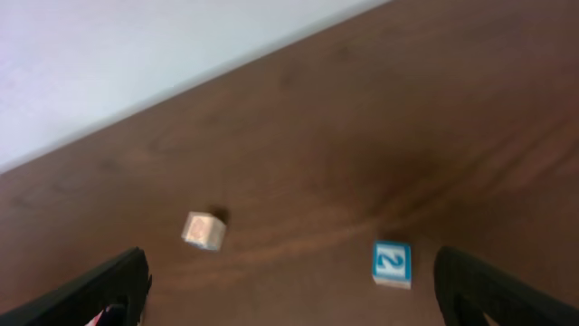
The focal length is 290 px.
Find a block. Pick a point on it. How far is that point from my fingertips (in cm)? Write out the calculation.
Where the fingertips would meet: pixel (286, 269), depth ≈ 9.5 cm
Block: pixel (393, 262), depth ≈ 23.7 cm
Forward = object depth - fingertip depth = 23.7 - 9.5 = 14.2 cm
Right of the fingertips ≈ 8.6 cm
Down from the fingertips ≈ 4.7 cm
Straight-line distance = √(forward² + right² + down²) = √(14.2² + 8.6² + 4.7²) = 17.3 cm
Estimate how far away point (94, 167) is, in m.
0.478
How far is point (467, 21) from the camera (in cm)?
36.6
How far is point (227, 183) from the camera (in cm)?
37.0
